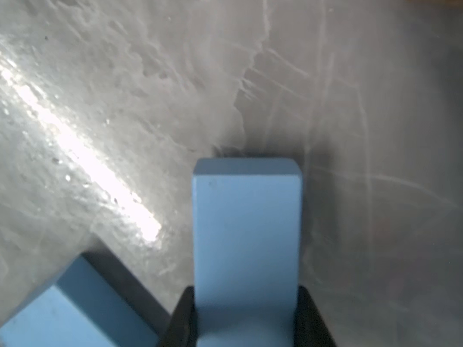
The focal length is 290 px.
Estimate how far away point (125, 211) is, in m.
0.099
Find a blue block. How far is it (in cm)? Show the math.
Position in the image: (237, 339)
Opposite edges: (194, 269), (298, 269)
Size in the image = 298 − 194 = 104 px
True size ≈ 2.8 cm
Depth = focal length × true size ÷ size in the image = 290 × 2.8 ÷ 104 = 7.8 cm
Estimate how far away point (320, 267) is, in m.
0.105
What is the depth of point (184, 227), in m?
0.101
